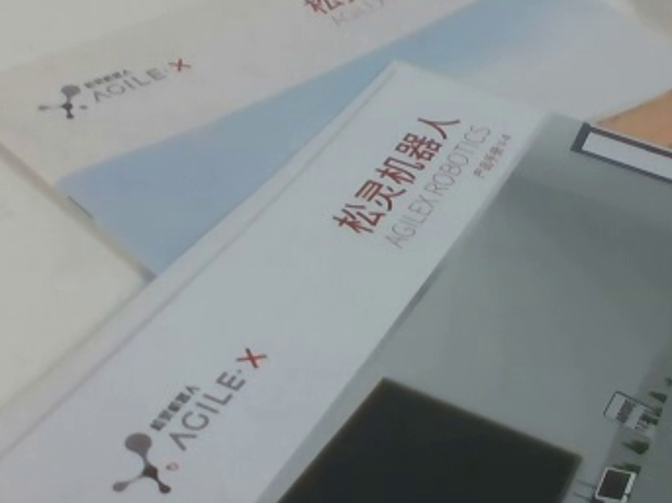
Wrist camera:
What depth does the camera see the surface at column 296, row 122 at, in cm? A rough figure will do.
36 centimeters
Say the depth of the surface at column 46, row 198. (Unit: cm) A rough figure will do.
33 centimeters
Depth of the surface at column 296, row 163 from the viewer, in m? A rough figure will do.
0.34 meters
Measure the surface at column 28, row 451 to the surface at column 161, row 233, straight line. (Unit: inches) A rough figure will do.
3 inches
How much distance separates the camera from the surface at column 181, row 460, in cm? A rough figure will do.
26 centimeters
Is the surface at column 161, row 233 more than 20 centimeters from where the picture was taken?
yes
